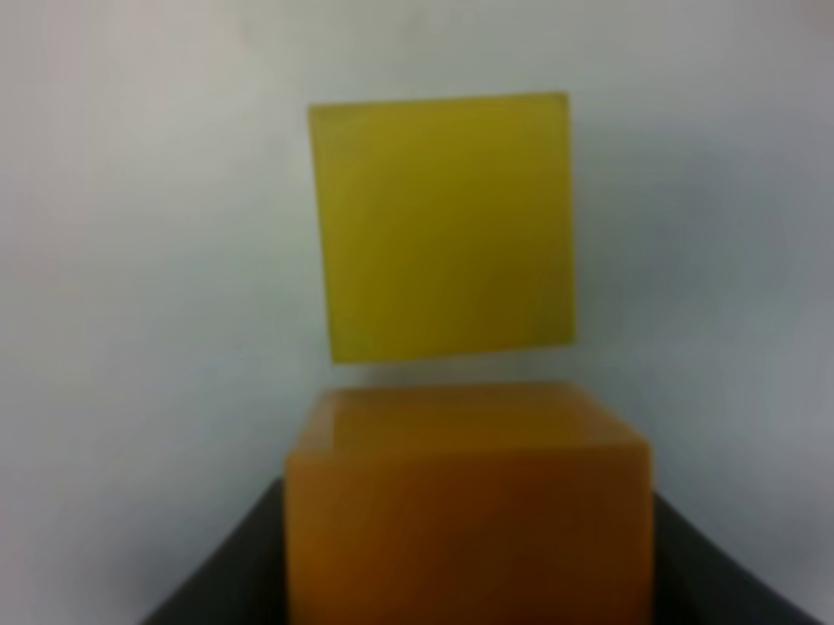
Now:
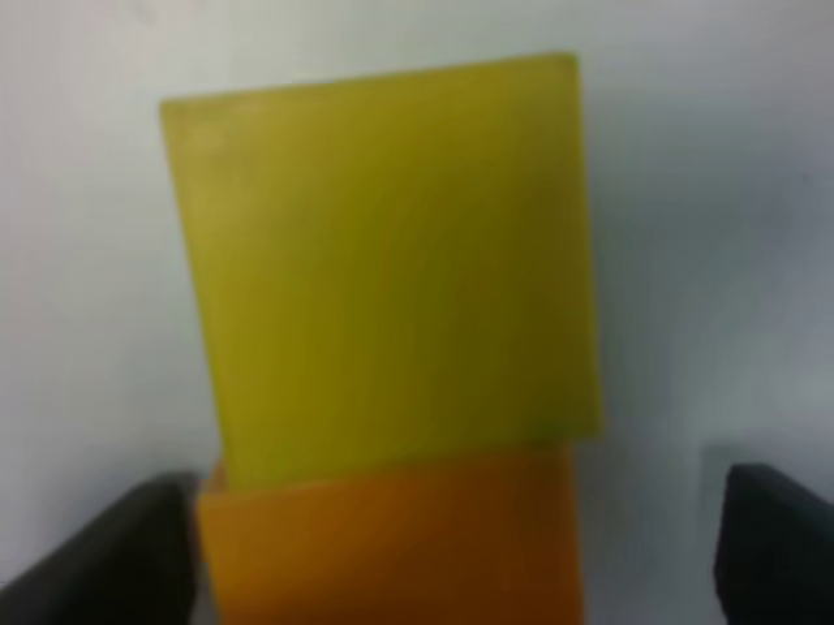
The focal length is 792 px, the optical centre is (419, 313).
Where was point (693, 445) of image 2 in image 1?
[634, 377]
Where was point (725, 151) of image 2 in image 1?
[663, 157]
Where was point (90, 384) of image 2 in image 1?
[192, 305]
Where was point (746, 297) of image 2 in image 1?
[676, 266]
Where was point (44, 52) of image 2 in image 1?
[178, 61]
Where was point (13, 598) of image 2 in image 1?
on the gripper
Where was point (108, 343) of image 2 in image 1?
[207, 275]
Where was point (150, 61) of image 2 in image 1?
[253, 71]
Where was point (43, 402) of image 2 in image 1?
[156, 317]
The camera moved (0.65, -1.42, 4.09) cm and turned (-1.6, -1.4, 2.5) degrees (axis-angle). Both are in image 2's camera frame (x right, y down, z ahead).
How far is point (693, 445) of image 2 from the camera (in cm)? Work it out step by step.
Same point in image 1: (634, 377)
Lens distortion: small
Corrected for the turn = (634, 377) rotated by (1.6, 1.4, -2.5) degrees = (657, 345)
Parallax in y = 345 - 445 = -100 px
Pixels from centre = 345 - 313 = 32 px
Depth = (focal length * move down - pixels from centre * move ahead) / parallax = (792 * (-1.42) - 32 * 4.09) / (-100) = (-1124.64 - 130.88) / (-100) = -1255.52 / (-100) = 12.6 cm
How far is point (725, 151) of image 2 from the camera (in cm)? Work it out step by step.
Same point in image 1: (663, 157)
Lens distortion: small
Corrected for the turn = (663, 157) rotated by (1.6, 1.4, -2.5) degrees = (678, 121)
Parallax in x = 678 - 725 = -47 px
Pixels from centre = 678 - 419 = 259 px
Depth = (focal length * move right - pixels from centre * move ahead) / parallax = (792 * 0.65 - 259 * 4.09) / (-47) = (514.8 - 1059.31) / (-47) = -544.51 / (-47) = 11.6 cm
